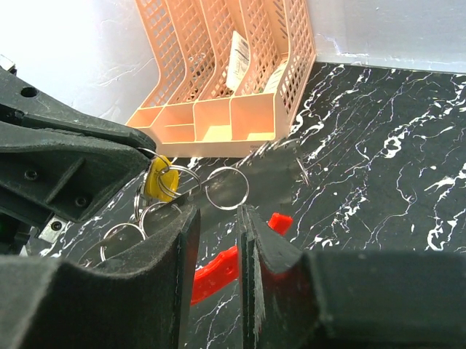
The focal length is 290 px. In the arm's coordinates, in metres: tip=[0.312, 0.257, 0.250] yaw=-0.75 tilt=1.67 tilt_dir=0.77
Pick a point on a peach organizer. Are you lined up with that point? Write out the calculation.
Peach organizer: at (191, 114)
Spot straight below the gripper: (310, 336)
Error right in the picture: about -0.129 m
Error up in the picture: about 0.389 m
Picture right, in the arm's axes = (cos(yaw), sin(yaw)) = (cos(-0.75), sin(-0.75)) = (0.732, -0.682)
Picture up, in the arm's axes = (-sin(yaw), cos(yaw)) = (0.682, 0.732)
Move = error right * picture right + error up * picture up = -0.129 * (0.732, -0.682) + 0.389 * (0.682, 0.732) = (0.171, 0.373) m
Goal = tip + move = (0.312, 0.257) + (0.171, 0.373) = (0.483, 0.630) m
Length of the move = sqrt(0.171^2 + 0.373^2) = 0.410 m
Lined up (within 0.02 m)? 0.410 >= 0.02, so no
